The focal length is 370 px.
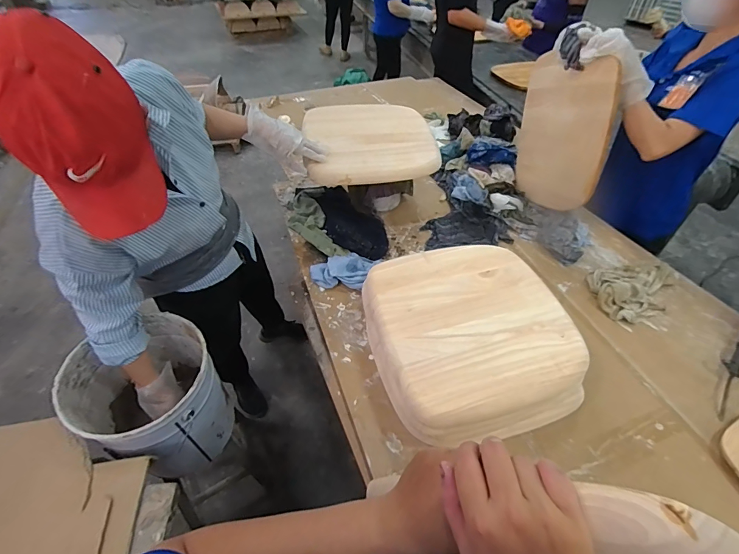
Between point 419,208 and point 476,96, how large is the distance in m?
1.34

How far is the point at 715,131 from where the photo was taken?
0.90m

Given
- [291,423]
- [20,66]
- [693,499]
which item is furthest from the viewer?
[291,423]

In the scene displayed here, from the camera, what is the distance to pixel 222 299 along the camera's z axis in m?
1.11

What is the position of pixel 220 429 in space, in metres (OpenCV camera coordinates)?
(-0.405, 0.415, 1.019)

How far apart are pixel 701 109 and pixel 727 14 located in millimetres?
255

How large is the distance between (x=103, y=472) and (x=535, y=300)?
968 millimetres

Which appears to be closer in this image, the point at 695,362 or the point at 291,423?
the point at 695,362

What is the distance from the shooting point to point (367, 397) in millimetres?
825

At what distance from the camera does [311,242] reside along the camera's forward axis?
1.14 meters

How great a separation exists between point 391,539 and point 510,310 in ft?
1.99

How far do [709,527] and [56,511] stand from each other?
976 mm

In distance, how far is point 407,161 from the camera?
1.09 m

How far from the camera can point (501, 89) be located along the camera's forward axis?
94.66 inches

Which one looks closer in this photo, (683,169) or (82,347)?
(82,347)

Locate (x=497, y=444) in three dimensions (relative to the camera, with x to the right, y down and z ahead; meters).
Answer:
(0.099, 0.130, 0.292)

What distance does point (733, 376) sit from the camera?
0.81m

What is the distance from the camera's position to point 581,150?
1011 mm

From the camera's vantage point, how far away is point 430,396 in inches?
27.36

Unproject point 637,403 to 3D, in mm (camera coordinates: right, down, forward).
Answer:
(570, 269, 799)

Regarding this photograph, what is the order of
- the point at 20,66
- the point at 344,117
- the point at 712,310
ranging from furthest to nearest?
the point at 344,117 → the point at 712,310 → the point at 20,66

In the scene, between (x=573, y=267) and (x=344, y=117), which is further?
(x=344, y=117)

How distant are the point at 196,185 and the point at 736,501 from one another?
120.7 cm
